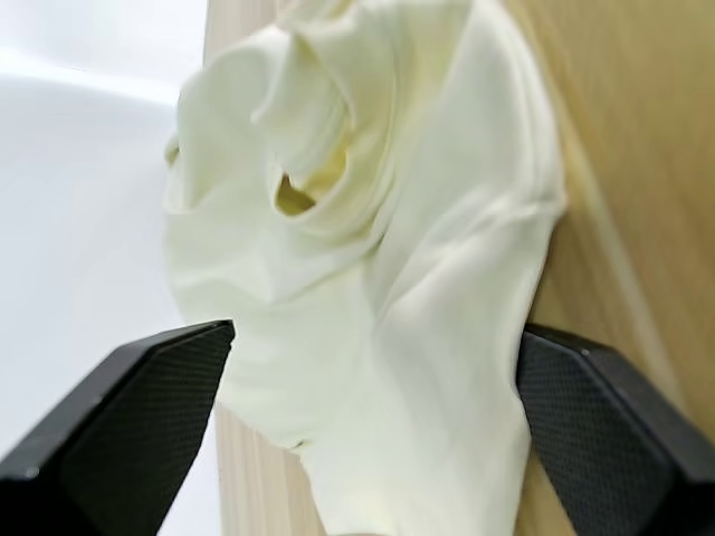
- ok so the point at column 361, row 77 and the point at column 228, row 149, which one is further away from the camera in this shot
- The point at column 228, row 149
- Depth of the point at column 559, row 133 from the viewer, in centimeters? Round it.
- 9 centimeters
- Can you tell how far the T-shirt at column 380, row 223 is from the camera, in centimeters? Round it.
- 11 centimeters
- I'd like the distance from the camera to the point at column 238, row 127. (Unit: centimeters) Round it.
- 14 centimeters
